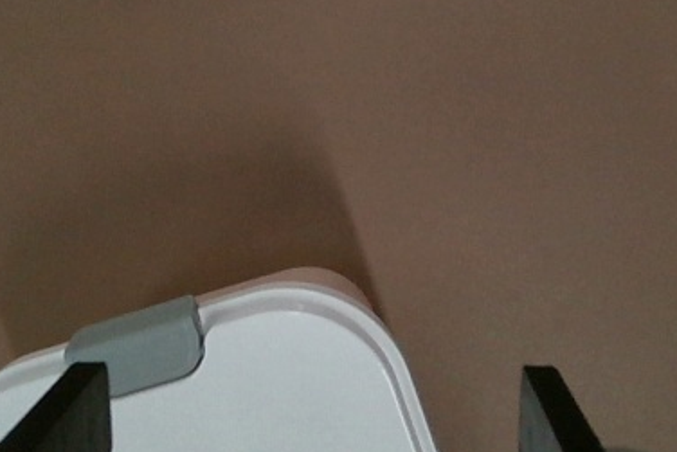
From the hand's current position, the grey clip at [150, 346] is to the left.
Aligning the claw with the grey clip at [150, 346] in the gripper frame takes 8.4 cm left and 4.5 cm down.
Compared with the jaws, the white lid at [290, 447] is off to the left.
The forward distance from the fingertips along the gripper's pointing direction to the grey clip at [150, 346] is 14.8 cm.
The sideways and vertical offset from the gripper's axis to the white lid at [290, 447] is 2.2 cm left and 9.6 cm down.
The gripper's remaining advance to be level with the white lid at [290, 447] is 15.4 cm.
